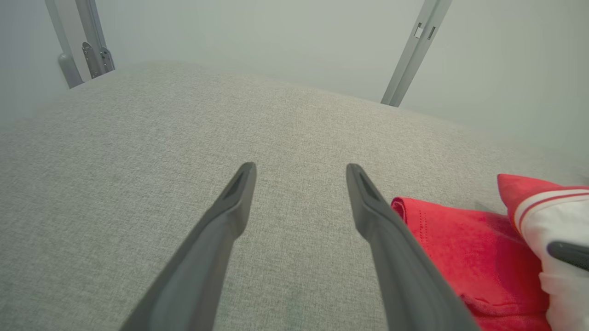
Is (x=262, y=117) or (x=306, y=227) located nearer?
(x=306, y=227)

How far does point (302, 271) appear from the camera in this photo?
169 millimetres

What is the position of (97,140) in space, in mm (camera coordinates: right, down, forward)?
(-206, -19, 229)

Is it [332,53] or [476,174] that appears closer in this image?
[476,174]

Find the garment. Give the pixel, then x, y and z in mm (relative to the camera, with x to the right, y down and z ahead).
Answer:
(460,248), at (142, 77, 186)

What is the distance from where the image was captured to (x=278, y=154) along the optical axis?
0.254 meters

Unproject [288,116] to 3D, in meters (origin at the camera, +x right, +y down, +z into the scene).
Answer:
(-0.008, -0.060, 0.319)

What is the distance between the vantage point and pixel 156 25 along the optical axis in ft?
2.255

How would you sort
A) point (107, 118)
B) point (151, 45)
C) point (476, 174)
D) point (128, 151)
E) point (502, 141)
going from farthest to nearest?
point (151, 45) > point (502, 141) > point (476, 174) > point (107, 118) > point (128, 151)

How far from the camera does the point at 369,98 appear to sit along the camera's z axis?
766mm

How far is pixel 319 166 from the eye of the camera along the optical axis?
251mm

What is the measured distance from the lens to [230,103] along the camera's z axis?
32.4 cm

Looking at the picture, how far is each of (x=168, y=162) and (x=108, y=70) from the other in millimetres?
828

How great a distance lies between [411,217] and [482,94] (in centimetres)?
78.5

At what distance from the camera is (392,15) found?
61.4 cm

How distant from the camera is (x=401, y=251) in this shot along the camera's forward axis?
65 mm

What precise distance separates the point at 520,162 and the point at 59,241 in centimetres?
58.4

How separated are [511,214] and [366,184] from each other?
0.196 m
